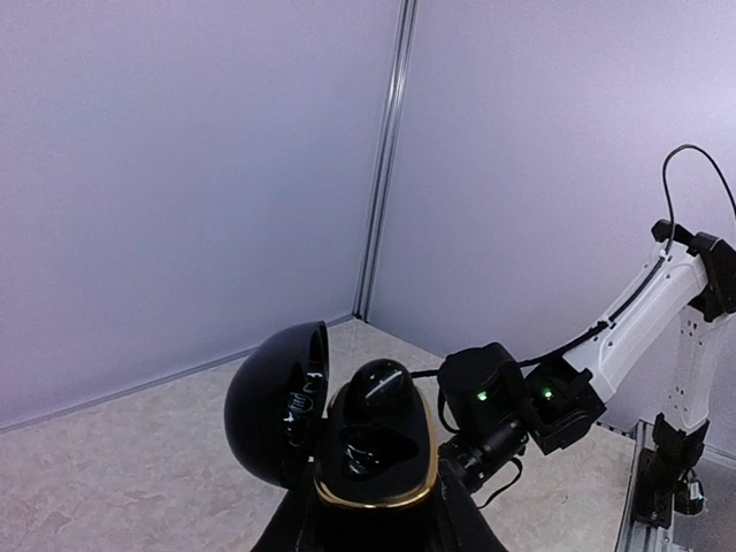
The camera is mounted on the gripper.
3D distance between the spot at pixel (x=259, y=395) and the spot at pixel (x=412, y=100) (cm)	94
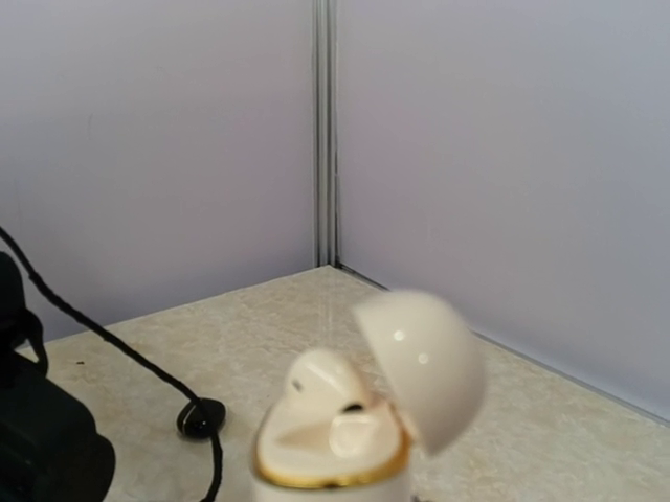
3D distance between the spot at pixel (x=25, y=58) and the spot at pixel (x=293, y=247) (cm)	57
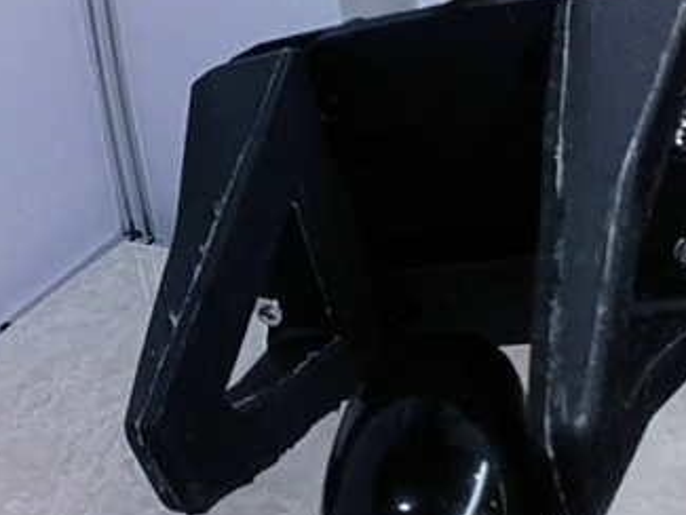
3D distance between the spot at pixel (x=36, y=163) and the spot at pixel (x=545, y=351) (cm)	83
